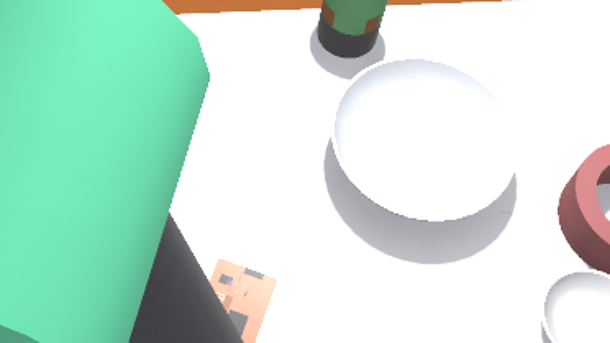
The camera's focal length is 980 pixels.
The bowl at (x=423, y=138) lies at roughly 922 millimeters from the camera.
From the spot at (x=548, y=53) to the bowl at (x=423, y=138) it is 170 millimeters.
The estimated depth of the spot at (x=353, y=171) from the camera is 878 millimeters.
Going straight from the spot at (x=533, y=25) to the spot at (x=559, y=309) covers 299 millimeters.
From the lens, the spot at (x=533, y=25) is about 1001 millimeters away.
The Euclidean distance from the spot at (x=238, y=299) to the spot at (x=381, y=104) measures 231 millimeters.
